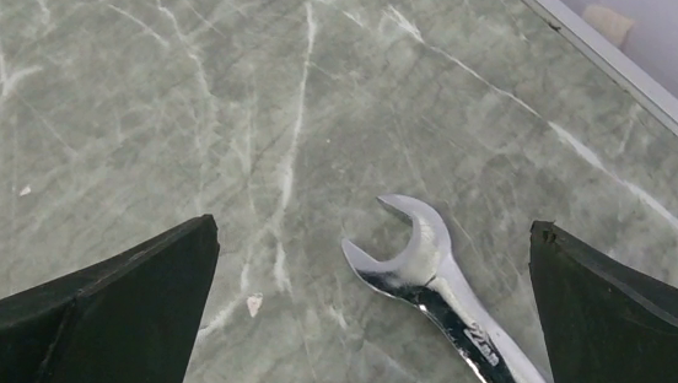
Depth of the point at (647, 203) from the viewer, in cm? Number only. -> 21.7
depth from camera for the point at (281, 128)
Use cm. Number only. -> 26.5
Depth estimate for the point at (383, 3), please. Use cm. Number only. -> 29.0
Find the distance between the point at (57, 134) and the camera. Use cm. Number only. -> 28.7
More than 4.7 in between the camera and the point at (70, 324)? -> No
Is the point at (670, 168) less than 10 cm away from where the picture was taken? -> No
